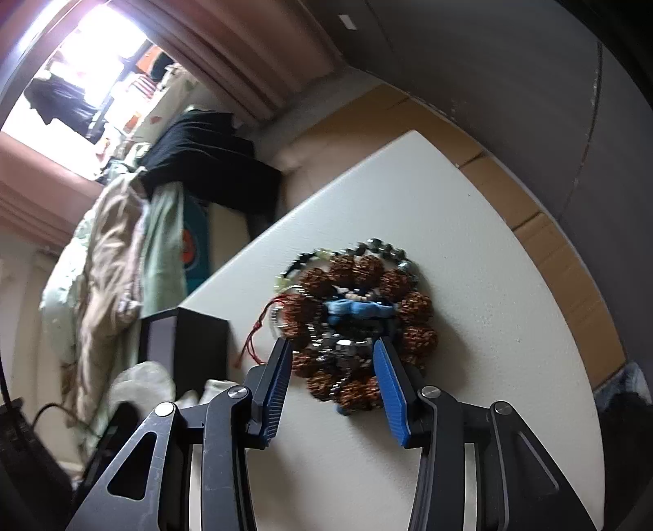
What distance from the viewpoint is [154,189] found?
57.3 centimetres

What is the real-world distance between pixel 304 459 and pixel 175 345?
13.6 centimetres

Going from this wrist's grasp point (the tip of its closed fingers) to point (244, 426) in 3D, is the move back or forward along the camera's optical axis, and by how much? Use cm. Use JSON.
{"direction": "back", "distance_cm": 6.3}

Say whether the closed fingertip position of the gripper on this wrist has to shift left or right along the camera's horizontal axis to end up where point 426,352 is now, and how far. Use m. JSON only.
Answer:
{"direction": "right", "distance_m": 0.050}

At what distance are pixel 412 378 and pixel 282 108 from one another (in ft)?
5.224

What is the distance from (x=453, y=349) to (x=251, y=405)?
4.37 inches

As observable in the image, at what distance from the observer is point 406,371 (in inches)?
3.41

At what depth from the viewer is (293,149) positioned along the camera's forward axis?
3.480 feet

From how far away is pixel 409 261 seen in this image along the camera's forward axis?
15.6cm

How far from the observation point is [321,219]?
0.207m

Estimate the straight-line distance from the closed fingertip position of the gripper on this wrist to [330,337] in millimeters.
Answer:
14

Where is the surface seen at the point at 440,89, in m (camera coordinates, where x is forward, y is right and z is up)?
(0.581, 0.355, 0.619)

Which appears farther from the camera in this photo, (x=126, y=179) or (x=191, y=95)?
(x=191, y=95)

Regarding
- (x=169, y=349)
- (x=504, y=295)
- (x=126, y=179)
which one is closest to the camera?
(x=504, y=295)

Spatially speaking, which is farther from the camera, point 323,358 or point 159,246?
point 159,246

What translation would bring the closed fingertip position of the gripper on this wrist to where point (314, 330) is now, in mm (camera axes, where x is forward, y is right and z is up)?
(18, -10, 7)

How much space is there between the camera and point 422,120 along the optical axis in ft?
2.436

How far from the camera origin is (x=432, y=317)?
140mm

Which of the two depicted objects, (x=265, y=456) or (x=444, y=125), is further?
(x=444, y=125)

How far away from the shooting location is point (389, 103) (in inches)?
33.55

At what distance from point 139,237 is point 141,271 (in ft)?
0.357

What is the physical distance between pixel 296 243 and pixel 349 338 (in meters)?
0.108

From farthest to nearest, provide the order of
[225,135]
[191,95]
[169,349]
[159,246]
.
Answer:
1. [191,95]
2. [225,135]
3. [159,246]
4. [169,349]

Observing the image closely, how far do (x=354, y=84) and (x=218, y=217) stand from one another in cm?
101.3

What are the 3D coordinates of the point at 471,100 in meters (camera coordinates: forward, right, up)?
(0.478, 0.389, 0.499)

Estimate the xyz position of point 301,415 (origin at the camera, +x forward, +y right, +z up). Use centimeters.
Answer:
(16.5, -2.1, -9.8)

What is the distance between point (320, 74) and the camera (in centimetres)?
110.0
